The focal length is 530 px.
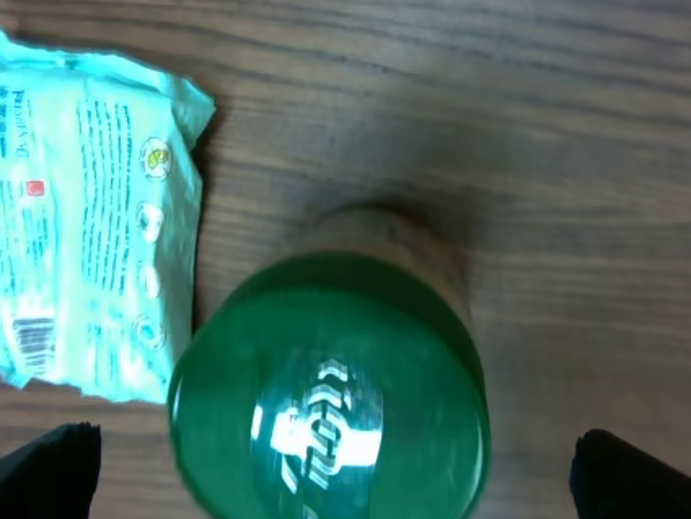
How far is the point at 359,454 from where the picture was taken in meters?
0.10

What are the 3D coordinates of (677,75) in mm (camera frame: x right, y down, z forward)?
(95, -53, 152)

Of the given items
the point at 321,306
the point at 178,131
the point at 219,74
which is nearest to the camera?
the point at 321,306

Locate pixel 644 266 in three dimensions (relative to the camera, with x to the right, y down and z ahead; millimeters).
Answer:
(94, 2, 167)

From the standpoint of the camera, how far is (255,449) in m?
0.10

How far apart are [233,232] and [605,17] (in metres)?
0.13

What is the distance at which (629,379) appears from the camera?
178mm

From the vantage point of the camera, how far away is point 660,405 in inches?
7.03

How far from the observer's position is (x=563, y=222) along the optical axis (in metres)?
0.17

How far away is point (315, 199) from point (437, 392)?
3.68 inches

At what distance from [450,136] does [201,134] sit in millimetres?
82

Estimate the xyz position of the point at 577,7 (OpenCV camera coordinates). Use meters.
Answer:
(0.066, -0.072, 0.151)

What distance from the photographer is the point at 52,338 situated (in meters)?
0.18

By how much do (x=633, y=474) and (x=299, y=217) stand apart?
126mm

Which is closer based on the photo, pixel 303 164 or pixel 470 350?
pixel 470 350

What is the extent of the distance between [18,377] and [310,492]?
15.3cm

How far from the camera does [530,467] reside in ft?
0.63

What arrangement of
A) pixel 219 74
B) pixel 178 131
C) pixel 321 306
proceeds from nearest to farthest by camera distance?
pixel 321 306 < pixel 178 131 < pixel 219 74

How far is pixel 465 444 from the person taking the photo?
101 millimetres

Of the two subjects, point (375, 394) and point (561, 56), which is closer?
point (375, 394)

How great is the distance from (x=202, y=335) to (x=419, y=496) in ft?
0.17

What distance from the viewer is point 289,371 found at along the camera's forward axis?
100mm
